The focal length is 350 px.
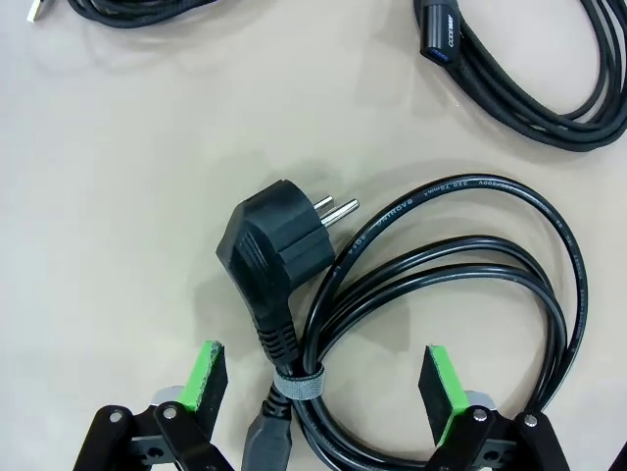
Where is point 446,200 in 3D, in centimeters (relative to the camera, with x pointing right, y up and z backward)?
(5.9, 1.9, -15.0)

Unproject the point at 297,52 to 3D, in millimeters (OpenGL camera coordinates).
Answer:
(-7, 81, -136)

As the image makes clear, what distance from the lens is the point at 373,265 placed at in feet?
0.506

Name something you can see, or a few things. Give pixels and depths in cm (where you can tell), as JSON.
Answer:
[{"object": "pale tie", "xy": [300, 385]}, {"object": "coiled black power cable", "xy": [471, 294]}, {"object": "round two-pin plug", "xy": [279, 244], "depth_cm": 12.0}]

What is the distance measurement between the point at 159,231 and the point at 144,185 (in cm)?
2.1

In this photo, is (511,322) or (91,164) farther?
(511,322)

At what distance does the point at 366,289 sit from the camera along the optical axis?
5.90 inches

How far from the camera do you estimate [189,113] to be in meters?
0.140

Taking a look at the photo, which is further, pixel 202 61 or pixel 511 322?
pixel 511 322

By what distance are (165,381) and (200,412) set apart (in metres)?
0.076

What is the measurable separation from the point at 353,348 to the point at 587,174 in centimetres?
15.6

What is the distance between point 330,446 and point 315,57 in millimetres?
184

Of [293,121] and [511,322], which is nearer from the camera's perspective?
[293,121]

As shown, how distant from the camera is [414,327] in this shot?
0.161 m

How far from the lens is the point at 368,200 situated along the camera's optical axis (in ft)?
0.489

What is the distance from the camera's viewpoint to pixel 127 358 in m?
0.161

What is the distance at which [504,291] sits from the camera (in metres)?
0.159

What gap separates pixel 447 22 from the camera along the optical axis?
0.361ft
